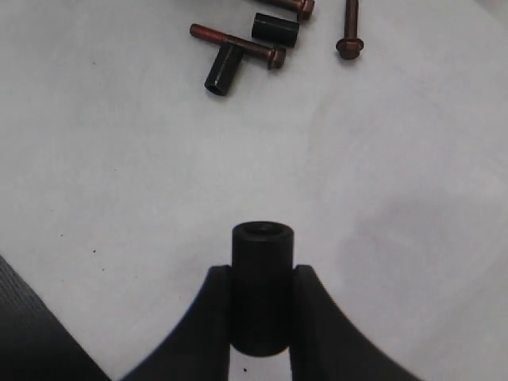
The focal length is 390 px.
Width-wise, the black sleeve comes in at 0.7 inches.
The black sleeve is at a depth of 4.1 inches.
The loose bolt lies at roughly 11.2 inches from the camera.
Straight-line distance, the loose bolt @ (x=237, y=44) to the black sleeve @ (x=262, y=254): 8.5 inches.
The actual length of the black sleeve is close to 1.5 inches.
